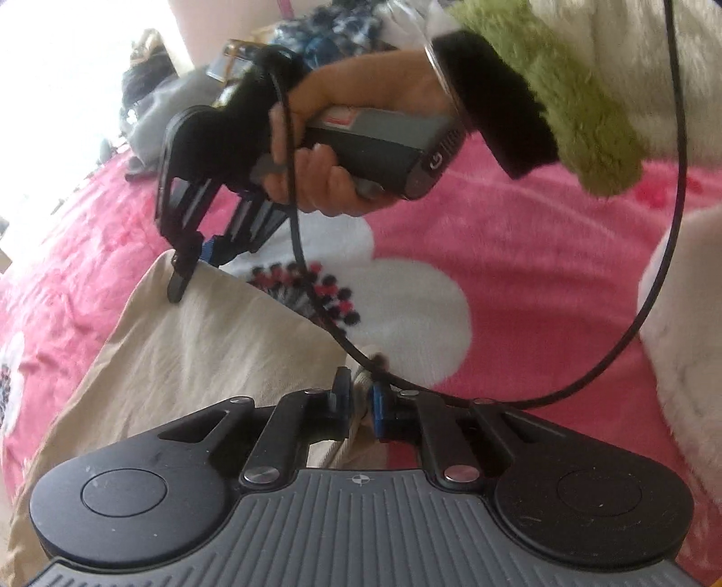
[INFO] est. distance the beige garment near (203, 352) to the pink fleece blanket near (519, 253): 21.3 centimeters
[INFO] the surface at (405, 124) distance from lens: 13.6 centimeters
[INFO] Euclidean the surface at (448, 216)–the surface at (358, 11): 56.8 centimeters
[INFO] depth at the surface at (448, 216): 24.2 centimeters
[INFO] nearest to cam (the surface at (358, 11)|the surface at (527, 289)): the surface at (527, 289)
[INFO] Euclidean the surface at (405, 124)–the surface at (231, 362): 15.5 centimeters
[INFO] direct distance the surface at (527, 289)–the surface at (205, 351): 20.2 centimeters
